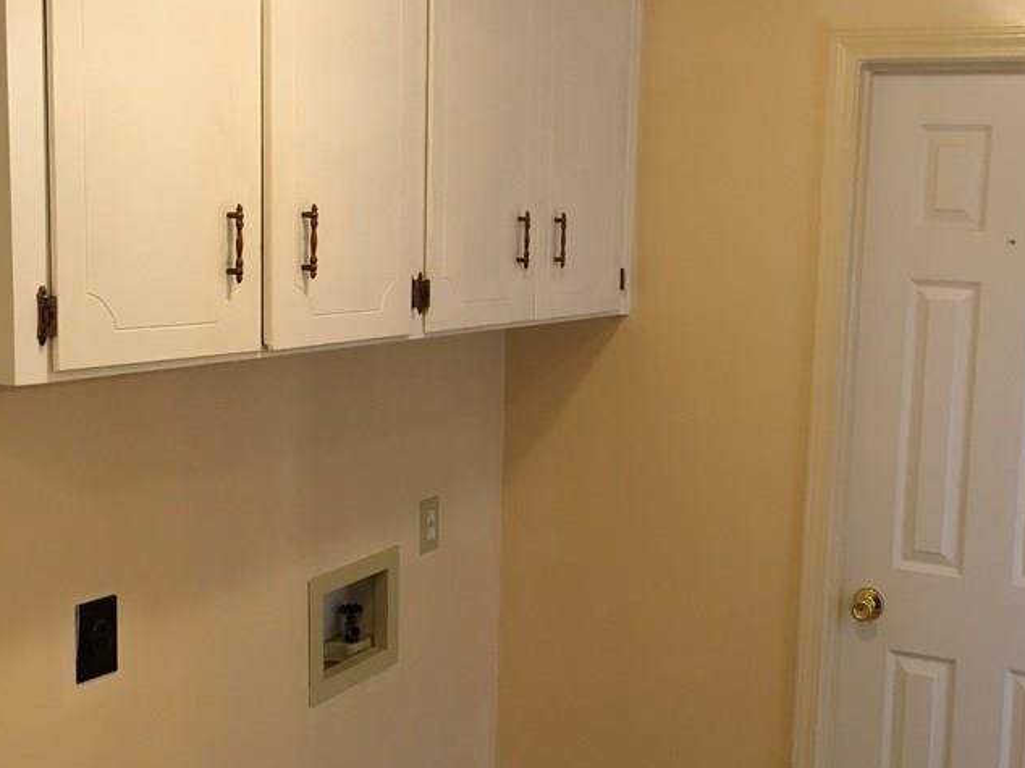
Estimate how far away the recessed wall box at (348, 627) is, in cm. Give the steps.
Edges: (397, 549), (312, 705)
Actual size ≈ 35.2 cm
Apparent size = √((397 − 312)² + (705 − 549)²) = 178 px
Focal length ≈ 1390 px
Depth = focal length × actual size / apparent size = 1390 × 35.2 / 178 = 274.9 cm
